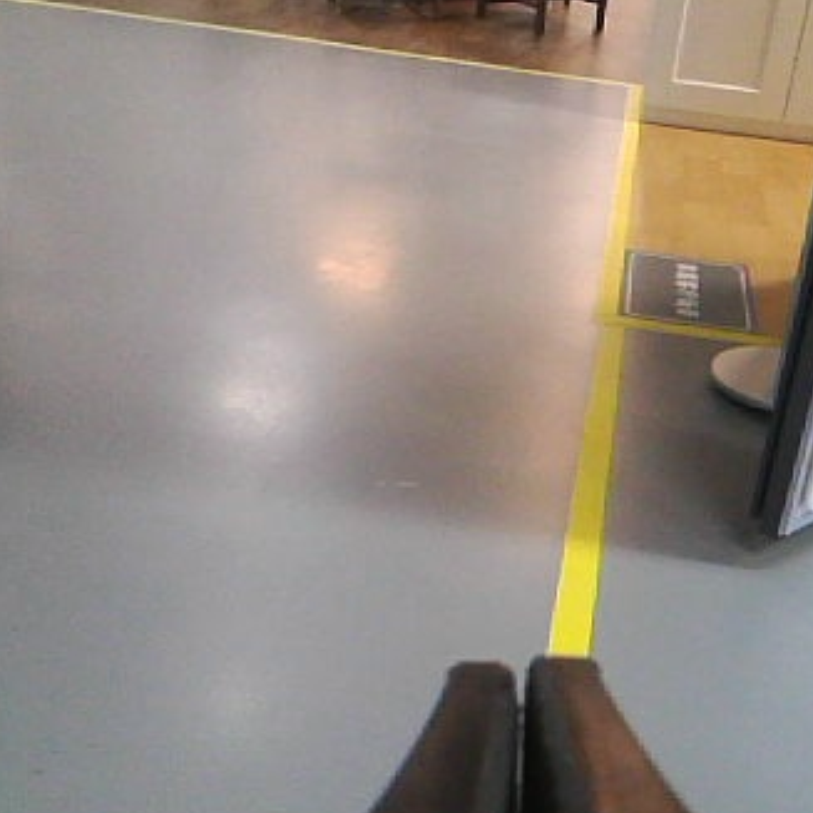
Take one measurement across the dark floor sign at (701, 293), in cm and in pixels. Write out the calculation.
Actual size ≈ 29.1 cm
Endpoints: (624, 283), (752, 300)
Apparent size = √((752 − 624)² + (300 − 283)²) = 129 px
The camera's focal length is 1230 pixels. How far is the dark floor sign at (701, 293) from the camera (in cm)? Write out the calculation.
Depth = focal length × actual size ÷ apparent size = 1230 × 29.1 ÷ 129 = 277.5 cm
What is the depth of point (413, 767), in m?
0.093
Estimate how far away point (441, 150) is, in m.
3.650
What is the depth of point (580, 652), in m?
1.585
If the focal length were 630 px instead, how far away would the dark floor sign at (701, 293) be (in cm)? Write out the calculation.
Depth = focal length × actual size ÷ apparent size = 630 × 29.1 ÷ 129 = 142.1 cm
